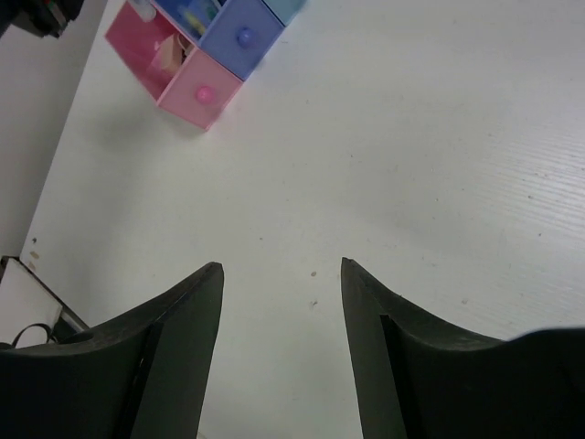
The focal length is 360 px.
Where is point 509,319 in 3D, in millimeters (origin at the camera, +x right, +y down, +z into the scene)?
(154, 70, 256)

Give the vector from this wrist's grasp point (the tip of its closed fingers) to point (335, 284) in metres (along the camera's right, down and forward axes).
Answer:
(0.042, 0.037, 0.178)

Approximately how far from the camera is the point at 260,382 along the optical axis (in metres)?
0.35

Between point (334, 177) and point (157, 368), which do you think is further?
point (334, 177)

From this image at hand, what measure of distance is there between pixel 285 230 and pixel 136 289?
23.1cm

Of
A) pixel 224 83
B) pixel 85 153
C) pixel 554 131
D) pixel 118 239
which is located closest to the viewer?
pixel 554 131

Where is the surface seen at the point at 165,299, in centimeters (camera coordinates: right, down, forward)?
(-3.6, 2.2, 10.1)

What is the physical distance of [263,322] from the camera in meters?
0.36

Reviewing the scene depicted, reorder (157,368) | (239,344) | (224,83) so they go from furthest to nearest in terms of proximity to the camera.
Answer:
(224,83) > (239,344) > (157,368)

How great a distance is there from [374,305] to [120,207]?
0.49m

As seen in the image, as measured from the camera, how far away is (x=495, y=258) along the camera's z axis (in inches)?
10.47

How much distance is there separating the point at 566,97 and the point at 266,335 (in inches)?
12.46

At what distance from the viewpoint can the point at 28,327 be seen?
0.56 m

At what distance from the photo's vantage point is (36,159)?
634 mm

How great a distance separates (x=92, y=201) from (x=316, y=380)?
42.5 centimetres

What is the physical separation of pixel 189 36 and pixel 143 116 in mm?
177

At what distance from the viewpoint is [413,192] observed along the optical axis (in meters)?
0.30

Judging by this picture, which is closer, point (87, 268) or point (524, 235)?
point (524, 235)

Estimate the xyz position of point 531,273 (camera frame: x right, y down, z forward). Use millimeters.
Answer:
(168, 36, 254)

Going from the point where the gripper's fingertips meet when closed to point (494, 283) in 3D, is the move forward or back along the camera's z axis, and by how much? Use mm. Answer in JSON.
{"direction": "forward", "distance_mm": 115}

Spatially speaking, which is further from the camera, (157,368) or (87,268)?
(87,268)

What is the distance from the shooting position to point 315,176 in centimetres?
35.3

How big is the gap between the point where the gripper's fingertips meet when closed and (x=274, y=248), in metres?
0.22

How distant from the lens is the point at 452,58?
0.992 ft

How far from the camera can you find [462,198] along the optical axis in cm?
28.4

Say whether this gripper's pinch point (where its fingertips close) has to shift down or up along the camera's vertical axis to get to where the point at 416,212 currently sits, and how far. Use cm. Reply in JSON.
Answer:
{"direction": "up", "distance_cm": 2.7}

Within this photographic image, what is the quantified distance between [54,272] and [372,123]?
1.749ft
